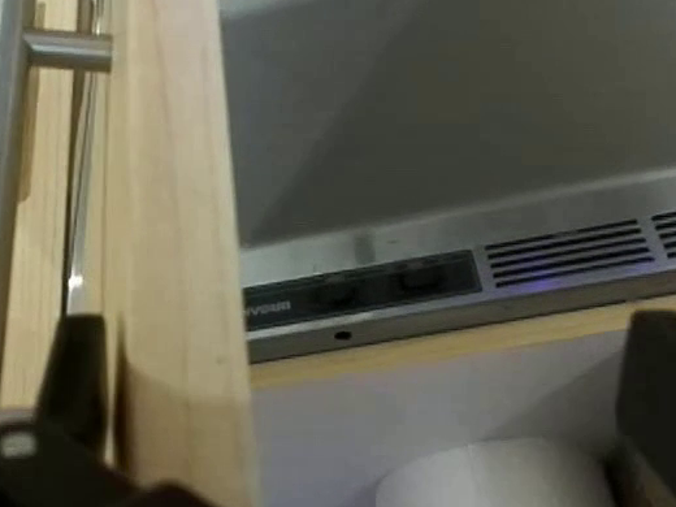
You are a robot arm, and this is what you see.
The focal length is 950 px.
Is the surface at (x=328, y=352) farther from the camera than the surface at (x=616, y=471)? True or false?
False.

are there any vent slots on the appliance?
yes, there are slots along its front edge.

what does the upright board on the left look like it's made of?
light-coloured wood

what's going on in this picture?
it's a close view past a pale wooden edge of a grey metal appliance with vent slots and a dark control strip, with a rounded white object below it and dark gripper fingers at the sides.

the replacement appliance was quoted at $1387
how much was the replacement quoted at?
$1387

